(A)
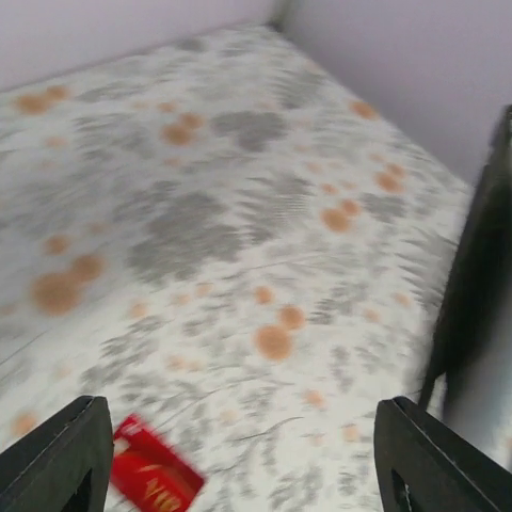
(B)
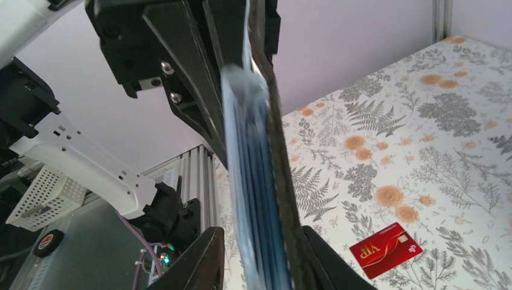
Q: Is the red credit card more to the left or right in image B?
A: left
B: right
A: B
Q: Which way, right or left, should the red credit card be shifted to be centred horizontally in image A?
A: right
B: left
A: A
